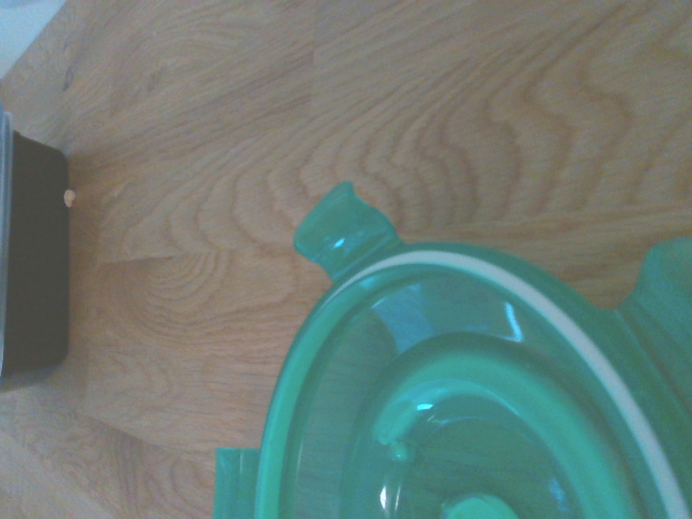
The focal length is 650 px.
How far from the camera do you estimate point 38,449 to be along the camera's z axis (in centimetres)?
50.0

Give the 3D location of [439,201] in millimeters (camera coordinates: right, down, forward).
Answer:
(28, -16, 196)

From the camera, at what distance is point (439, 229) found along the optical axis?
0.196 m

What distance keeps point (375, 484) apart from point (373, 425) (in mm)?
18

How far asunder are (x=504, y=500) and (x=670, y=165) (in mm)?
90

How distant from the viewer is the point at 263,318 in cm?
26.8

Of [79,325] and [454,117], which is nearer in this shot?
[454,117]

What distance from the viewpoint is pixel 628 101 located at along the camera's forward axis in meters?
0.153

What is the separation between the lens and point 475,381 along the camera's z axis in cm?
17.1

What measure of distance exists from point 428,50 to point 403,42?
12mm

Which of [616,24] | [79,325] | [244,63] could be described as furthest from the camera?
[79,325]

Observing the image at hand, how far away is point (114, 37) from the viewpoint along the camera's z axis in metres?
0.425

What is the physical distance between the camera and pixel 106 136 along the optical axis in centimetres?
42.8

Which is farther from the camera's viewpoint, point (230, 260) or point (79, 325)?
point (79, 325)

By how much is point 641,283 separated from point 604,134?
37mm

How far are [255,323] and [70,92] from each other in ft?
1.034

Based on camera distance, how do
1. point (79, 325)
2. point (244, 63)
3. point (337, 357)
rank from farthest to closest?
point (79, 325) → point (244, 63) → point (337, 357)

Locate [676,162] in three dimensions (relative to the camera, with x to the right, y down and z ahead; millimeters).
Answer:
(71, -20, 143)

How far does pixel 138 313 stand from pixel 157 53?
0.146 metres

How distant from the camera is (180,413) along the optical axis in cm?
32.0

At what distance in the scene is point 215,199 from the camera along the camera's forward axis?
0.309 meters

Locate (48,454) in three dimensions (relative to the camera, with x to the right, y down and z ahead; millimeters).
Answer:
(-217, 146, 480)

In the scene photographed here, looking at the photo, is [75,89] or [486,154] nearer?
[486,154]
